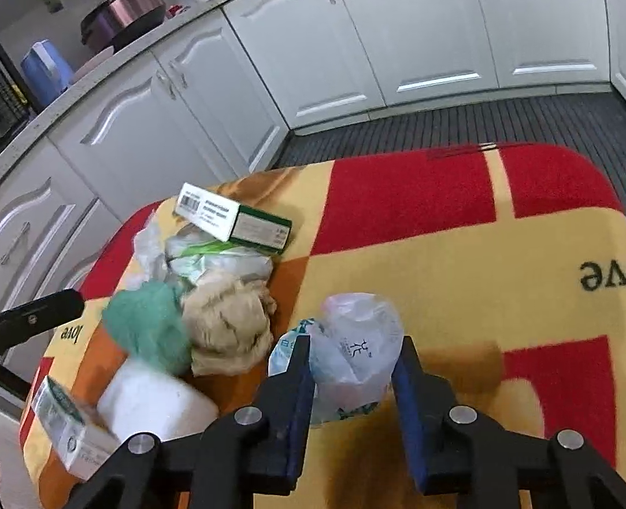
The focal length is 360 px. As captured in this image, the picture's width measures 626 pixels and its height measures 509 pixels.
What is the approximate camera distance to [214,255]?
0.242 meters

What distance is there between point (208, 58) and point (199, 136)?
0.310 meters

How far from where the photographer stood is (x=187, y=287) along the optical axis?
20.8 cm

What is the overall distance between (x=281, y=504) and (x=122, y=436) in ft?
0.350

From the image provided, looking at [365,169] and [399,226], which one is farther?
[365,169]

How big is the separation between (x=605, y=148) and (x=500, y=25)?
0.541 m

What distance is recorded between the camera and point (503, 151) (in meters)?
0.229

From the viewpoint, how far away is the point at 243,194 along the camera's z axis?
1.135 feet

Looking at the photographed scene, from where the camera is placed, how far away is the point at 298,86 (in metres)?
1.362

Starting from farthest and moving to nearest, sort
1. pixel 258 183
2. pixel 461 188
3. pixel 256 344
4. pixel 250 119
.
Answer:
pixel 250 119, pixel 258 183, pixel 461 188, pixel 256 344

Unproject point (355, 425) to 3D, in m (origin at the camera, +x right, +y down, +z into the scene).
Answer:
(0.019, 0.082, 0.156)

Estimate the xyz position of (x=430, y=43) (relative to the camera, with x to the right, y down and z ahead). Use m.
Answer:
(0.398, -0.751, 1.051)

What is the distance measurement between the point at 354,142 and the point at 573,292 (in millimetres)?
1279

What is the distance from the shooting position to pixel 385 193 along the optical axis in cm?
25.3

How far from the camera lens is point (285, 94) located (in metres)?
1.409

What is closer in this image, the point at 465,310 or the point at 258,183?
the point at 465,310

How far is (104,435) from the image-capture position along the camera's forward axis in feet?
0.577

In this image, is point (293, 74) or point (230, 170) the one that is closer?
point (230, 170)

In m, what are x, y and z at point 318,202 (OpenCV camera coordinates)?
(0.004, -0.041, 0.282)

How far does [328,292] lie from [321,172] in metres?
0.132

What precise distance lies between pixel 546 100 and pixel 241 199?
4.101ft

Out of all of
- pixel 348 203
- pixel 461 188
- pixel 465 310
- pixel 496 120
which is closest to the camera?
pixel 465 310

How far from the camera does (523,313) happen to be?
15.0cm
